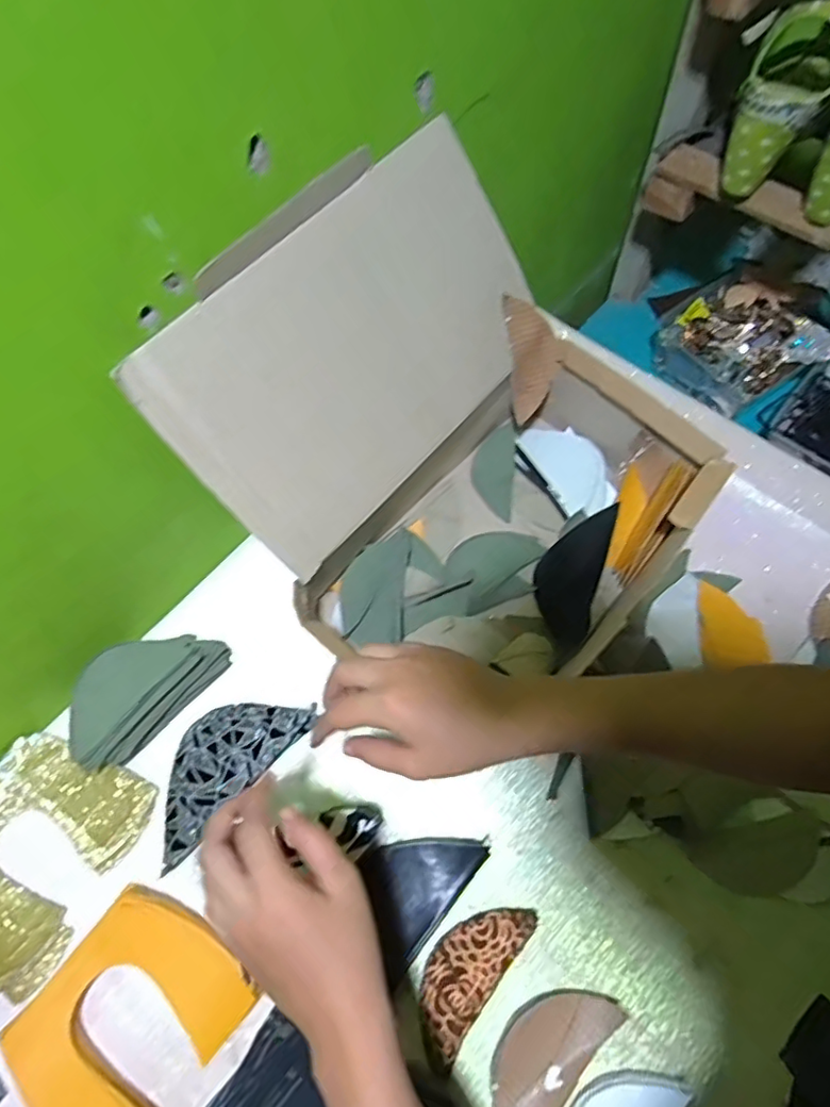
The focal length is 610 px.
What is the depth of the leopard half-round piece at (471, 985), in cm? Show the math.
Edge pixels: (531, 909), (434, 1071)
True span ≈ 13.8 cm
Apparent span = √((531 − 434)² + (1071 − 909)²) = 189 px
Distance from the camera = focal length × true span / apparent span = 610 × 13.8 / 189 = 44.5 cm
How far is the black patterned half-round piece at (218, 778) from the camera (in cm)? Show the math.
Edge pixels: (316, 713), (162, 873)
True span ≈ 18.4 cm
Apparent span = √((316 − 162)² + (873 − 713)²) = 222 px
Distance from the camera = focal length × true span / apparent span = 610 × 18.4 / 222 = 50.6 cm
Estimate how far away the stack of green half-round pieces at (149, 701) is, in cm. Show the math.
Edge pixels: (81, 766), (214, 640)
True span ≈ 15.6 cm
Apparent span = √((214 − 81)² + (766 − 640)²) = 183 px
Distance from the camera = focal length × true span / apparent span = 610 × 15.6 / 183 = 52.0 cm
